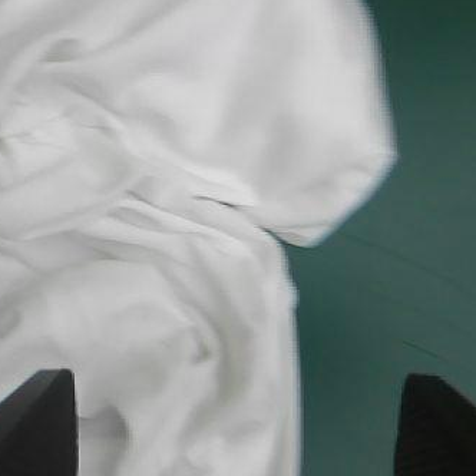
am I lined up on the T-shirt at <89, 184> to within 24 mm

no

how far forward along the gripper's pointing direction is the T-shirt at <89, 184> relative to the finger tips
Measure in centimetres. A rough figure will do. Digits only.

13

